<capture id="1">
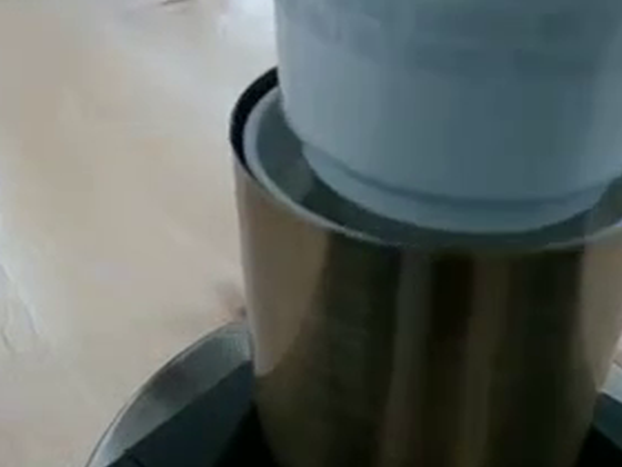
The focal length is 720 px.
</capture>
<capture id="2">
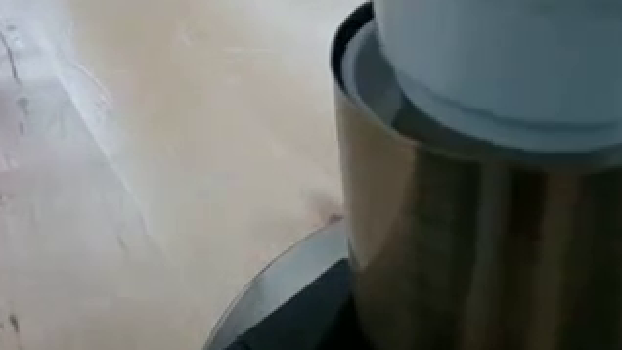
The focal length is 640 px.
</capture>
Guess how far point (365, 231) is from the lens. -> about 69 mm
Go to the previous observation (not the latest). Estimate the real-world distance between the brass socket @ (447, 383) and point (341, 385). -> about 10 mm
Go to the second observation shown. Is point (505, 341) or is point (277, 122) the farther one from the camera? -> point (277, 122)
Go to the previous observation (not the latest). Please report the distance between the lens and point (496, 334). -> about 60 mm
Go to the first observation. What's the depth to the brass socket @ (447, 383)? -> about 63 mm
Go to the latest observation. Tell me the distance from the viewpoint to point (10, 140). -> about 208 mm
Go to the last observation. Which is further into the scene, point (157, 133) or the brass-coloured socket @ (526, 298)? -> point (157, 133)
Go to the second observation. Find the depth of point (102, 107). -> about 219 mm
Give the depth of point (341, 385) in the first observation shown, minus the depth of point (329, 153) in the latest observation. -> -118 mm
